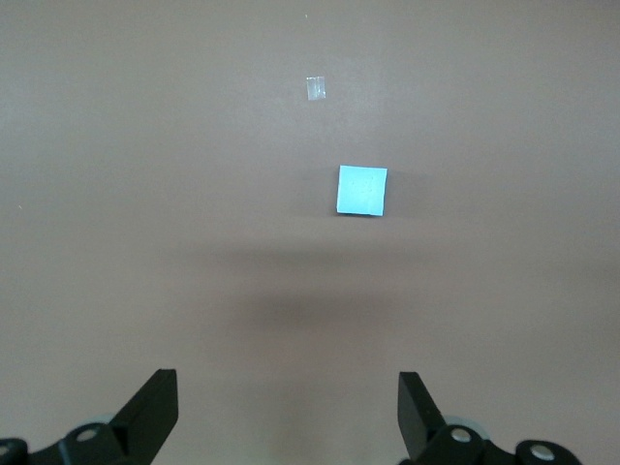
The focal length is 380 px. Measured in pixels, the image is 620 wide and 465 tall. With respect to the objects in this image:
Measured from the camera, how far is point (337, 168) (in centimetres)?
53.6

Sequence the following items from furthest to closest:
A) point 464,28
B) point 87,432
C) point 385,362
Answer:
point 385,362 → point 464,28 → point 87,432

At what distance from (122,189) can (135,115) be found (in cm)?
10.8

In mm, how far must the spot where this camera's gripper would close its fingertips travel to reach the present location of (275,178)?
407

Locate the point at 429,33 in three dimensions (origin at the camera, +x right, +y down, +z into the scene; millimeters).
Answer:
(154, -269, 493)

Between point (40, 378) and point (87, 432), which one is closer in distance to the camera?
point (87, 432)

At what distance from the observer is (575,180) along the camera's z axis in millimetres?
526

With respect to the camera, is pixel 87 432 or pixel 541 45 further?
pixel 541 45

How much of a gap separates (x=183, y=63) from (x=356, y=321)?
449 millimetres

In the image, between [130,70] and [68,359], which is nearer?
[130,70]

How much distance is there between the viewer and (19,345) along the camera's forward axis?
61.4 cm

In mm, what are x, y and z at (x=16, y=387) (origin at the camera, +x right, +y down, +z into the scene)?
(-501, 254, 631)

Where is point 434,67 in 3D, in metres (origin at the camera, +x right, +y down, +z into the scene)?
(0.163, -0.228, 0.502)

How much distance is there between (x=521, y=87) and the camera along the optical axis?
19.81 inches

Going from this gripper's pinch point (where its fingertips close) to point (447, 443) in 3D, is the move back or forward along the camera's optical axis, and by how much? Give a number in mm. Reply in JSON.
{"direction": "back", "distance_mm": 64}

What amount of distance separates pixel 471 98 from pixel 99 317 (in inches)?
25.57

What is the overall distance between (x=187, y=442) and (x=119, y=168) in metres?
0.470

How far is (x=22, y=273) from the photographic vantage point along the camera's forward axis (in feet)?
1.929

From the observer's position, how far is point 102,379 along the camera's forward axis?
62.1cm

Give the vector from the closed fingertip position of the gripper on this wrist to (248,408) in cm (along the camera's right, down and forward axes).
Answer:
(-9.7, 22.4, 45.8)

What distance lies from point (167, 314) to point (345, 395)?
12.42 inches

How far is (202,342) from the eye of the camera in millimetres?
600

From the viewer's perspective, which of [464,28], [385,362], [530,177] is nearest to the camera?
[464,28]

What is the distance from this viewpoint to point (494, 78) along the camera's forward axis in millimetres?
502

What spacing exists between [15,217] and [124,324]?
0.229 metres

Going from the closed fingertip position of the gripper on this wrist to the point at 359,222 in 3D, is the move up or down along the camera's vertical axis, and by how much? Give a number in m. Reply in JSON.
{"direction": "up", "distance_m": 0.083}

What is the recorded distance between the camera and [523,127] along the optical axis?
1.687ft
